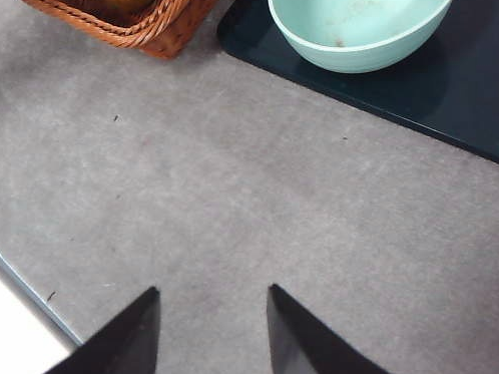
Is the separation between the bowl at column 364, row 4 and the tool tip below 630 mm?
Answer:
Yes.
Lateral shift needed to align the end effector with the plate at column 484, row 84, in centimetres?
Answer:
18 to the right
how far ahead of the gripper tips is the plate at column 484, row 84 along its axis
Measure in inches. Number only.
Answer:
8
